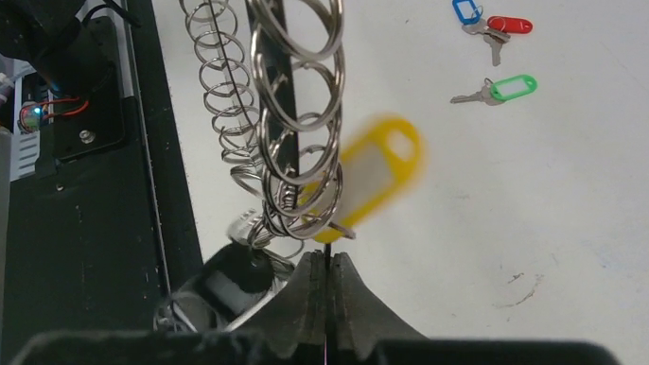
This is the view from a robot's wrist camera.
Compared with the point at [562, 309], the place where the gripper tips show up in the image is higher.
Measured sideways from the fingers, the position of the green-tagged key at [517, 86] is 19cm to the right.
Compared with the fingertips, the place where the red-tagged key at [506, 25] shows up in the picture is higher.
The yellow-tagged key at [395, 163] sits 24cm from the gripper's fingertips.
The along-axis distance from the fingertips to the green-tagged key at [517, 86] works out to 27cm.
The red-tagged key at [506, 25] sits 41cm from the gripper's fingertips.
